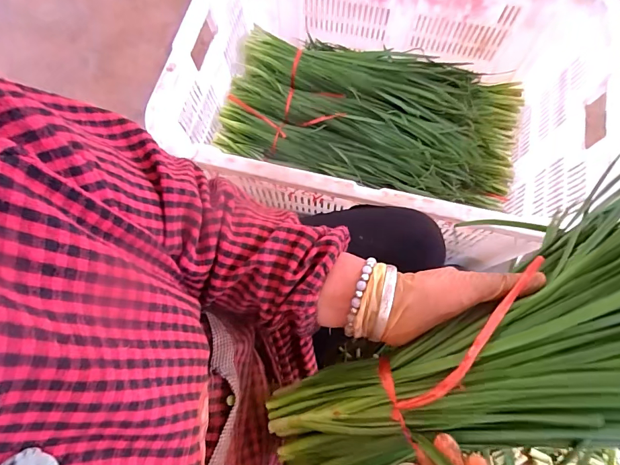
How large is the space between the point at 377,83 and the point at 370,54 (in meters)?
0.070

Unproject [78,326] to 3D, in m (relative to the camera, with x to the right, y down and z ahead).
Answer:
(-0.110, 0.045, 0.184)

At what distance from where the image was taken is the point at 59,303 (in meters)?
0.181

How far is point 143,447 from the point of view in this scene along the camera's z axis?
0.714ft

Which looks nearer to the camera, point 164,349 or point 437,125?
point 164,349

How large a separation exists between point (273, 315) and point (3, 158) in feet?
0.713

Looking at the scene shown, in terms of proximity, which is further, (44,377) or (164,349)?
(164,349)

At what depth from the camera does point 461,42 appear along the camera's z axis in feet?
2.582

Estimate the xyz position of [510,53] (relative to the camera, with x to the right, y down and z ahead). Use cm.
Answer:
(40.6, -36.3, 78.6)

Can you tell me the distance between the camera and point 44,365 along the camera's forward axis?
0.538 feet

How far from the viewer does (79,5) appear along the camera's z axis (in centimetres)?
119.3

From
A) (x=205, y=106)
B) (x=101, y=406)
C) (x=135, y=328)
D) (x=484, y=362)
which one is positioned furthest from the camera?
(x=205, y=106)

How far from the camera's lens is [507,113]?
843 mm

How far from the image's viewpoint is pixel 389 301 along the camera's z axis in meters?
0.313

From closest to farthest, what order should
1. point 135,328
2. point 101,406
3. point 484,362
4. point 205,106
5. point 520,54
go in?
1. point 101,406
2. point 135,328
3. point 484,362
4. point 205,106
5. point 520,54

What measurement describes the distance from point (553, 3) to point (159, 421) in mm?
849

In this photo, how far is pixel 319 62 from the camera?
78.3cm

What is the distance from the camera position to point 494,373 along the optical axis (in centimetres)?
28.3

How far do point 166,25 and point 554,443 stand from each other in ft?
4.220

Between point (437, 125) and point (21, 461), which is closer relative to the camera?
point (21, 461)

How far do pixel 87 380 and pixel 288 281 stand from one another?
16.4cm

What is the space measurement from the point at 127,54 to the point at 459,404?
122.2 cm

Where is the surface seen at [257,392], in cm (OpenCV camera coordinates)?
(-5.2, 15.9, 38.7)
